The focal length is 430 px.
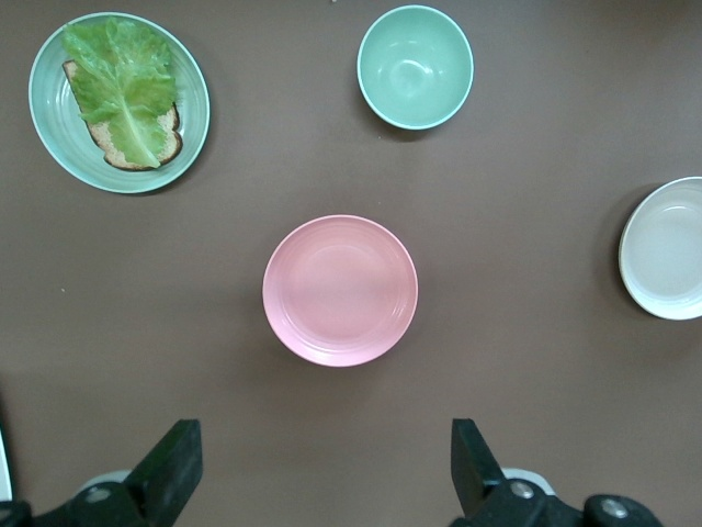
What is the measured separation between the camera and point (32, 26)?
19.28 inches

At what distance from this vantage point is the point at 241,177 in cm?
53.5

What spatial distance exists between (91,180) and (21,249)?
0.434 feet

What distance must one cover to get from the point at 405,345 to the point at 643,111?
0.449 meters

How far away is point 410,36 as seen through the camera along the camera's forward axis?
0.502 meters

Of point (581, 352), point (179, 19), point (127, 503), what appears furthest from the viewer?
point (581, 352)

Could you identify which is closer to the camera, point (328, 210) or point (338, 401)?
point (328, 210)

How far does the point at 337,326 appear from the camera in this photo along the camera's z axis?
573mm

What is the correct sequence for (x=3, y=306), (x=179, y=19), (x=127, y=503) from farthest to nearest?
(x=3, y=306), (x=179, y=19), (x=127, y=503)

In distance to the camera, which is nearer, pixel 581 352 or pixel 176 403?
pixel 176 403

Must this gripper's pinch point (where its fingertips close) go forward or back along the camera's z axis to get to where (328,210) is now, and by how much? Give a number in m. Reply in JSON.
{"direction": "forward", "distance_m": 0.387}

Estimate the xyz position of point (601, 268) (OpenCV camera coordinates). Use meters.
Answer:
(0.347, 0.000, 0.594)

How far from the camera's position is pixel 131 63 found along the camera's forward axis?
469 millimetres

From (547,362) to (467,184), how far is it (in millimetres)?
282

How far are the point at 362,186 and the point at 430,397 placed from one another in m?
0.310

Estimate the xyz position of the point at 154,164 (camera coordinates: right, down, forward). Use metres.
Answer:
(-0.229, -0.119, 0.482)

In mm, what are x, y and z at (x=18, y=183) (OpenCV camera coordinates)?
(-410, -103, 514)

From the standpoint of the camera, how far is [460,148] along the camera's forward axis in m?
0.552

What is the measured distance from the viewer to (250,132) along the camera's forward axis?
0.528 metres

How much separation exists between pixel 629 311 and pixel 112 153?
71.6cm

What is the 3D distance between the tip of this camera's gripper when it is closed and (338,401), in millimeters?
445

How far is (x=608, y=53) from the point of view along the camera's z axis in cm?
54.9

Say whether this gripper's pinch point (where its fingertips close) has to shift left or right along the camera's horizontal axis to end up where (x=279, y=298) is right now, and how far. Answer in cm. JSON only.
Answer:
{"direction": "left", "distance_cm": 8.8}

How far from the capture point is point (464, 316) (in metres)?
0.588

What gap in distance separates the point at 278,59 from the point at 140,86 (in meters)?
0.161

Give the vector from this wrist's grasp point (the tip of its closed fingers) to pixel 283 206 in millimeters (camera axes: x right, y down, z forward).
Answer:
(-81, -141, 381)
